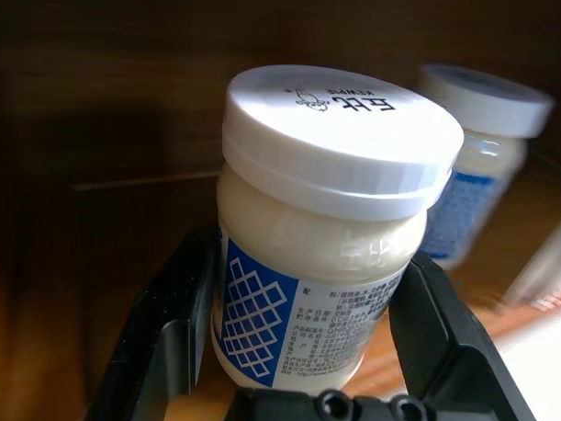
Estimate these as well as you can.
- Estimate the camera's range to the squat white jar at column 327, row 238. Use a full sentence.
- The distance from the camera to the squat white jar at column 327, row 238 is 69 mm.
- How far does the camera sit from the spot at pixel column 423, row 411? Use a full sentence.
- The spot at pixel column 423, row 411 is at a depth of 61 mm.
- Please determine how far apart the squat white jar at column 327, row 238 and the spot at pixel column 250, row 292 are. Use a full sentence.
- Going straight from the squat white jar at column 327, row 238 to the spot at pixel column 250, row 292 covers 24 mm.
